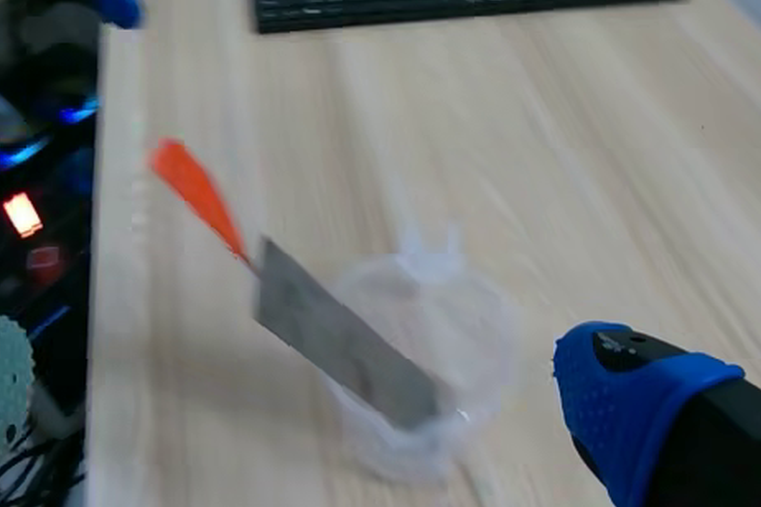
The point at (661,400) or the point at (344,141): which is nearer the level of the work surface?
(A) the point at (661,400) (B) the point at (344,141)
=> B
